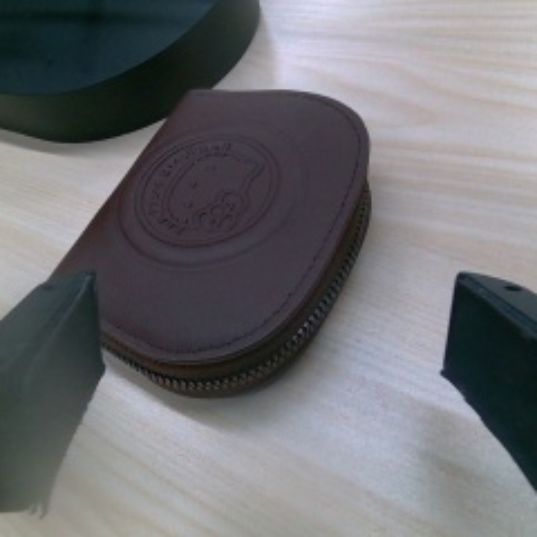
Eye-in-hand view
Estimate the brown leather pouch's real width, not how big it looks in the image. (in centimetres) Number only.
10.7
